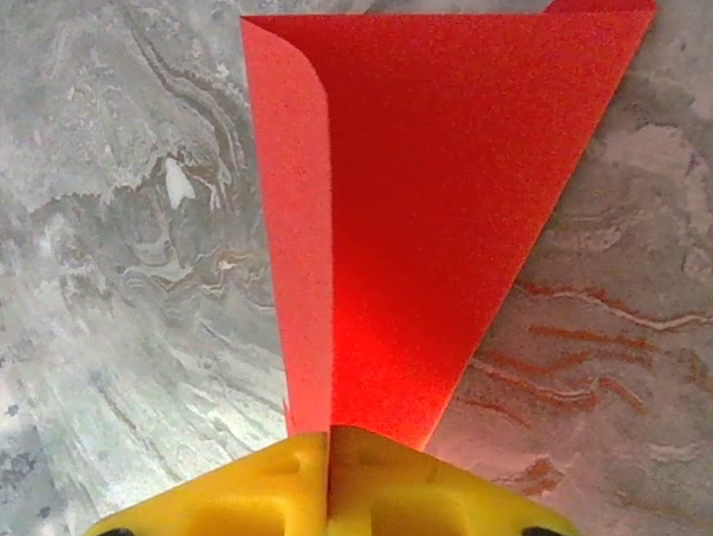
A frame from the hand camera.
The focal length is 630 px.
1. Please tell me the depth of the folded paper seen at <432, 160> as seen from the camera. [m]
~0.090 m.
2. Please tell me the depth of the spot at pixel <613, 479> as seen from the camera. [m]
~0.115 m.
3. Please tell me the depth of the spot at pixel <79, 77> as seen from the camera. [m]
~0.266 m.
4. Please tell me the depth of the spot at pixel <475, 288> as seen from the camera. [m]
~0.111 m.
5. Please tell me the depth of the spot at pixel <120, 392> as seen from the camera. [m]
~0.351 m.
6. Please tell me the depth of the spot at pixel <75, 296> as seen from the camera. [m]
~0.375 m.
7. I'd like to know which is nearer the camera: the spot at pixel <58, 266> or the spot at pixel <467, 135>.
The spot at pixel <467, 135>.
